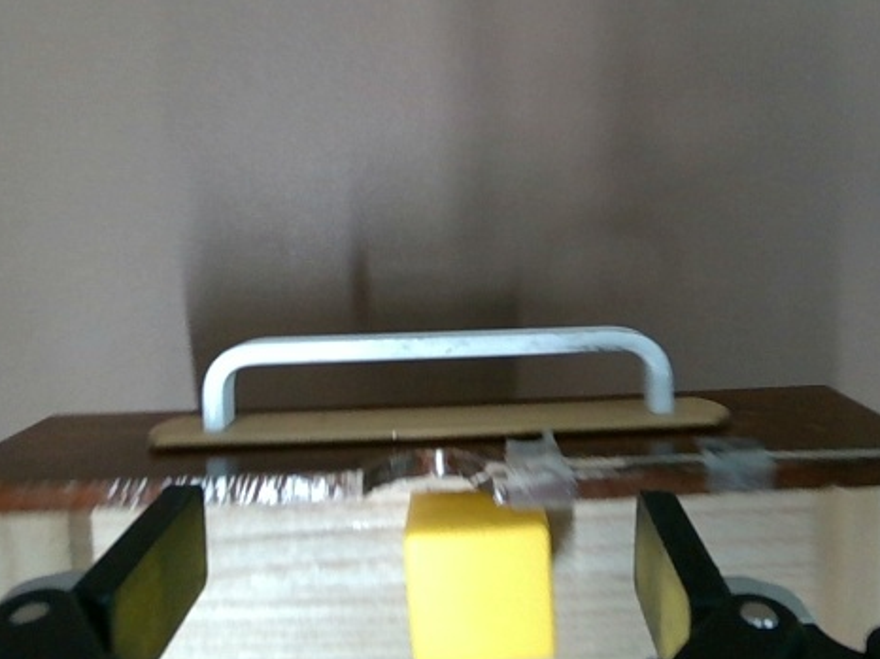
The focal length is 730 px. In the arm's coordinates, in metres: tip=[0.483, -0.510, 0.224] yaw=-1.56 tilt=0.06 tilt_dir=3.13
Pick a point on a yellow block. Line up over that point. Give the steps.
Yellow block: pixel (476, 554)
Spot straight below the gripper: (440, 359)
Offset right in the image ≈ 0.012 m
Offset up in the image ≈ -0.061 m
Image right, in the arm's axes = (cos(yaw), sin(yaw)) = (cos(-1.56), sin(-1.56)) = (0.011, -1.000)
Image up, in the arm's axes = (-sin(yaw), cos(yaw)) = (1.000, 0.011)
Move = offset right · image right + offset up · image up = 0.012 · (0.011, -1.000) + (-0.061) · (1.000, 0.011) = (-0.061, -0.013) m
Goal = tip + move = (0.483, -0.510) + (-0.061, -0.013) = (0.422, -0.523) m
Length of the move = √((-0.061)² + (-0.013)²) = 0.062 m
Lined up before the move (within 0.02 m)? 0.062 ≥ 0.02, so no
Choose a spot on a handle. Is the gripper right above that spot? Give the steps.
Handle: pixel (565, 340)
Spot straight below the gripper: (440, 359)
Offset right in the image ≈ 0.045 m
Offset up in the image ≈ 0.007 m
Image right, in the arm's axes = (cos(yaw), sin(yaw)) = (cos(-1.56), sin(-1.56)) = (0.011, -1.000)
Image up, in the arm's axes = (-sin(yaw), cos(yaw)) = (1.000, 0.011)
Move = offset right · image right + offset up · image up = 0.045 · (0.011, -1.000) + 0.007 · (1.000, 0.011) = (0.007, -0.045) m
Goal = tip + move = (0.483, -0.510) + (0.007, -0.045) = (0.490, -0.555) m
Length of the move = √(0.007² + (-0.045)²) = 0.046 m
Lined up (within 0.02 m)? 0.046 ≥ 0.02, so no
